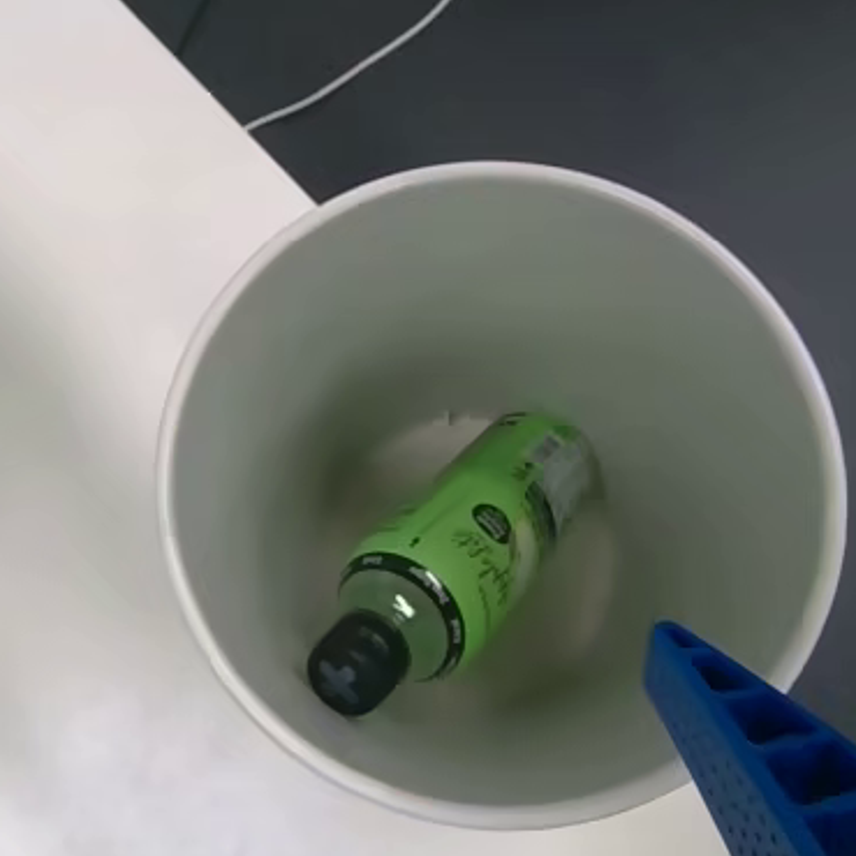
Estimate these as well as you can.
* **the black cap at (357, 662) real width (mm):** 34
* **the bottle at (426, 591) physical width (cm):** 5.8
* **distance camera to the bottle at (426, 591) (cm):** 33.1
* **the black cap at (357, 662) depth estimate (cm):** 31.1
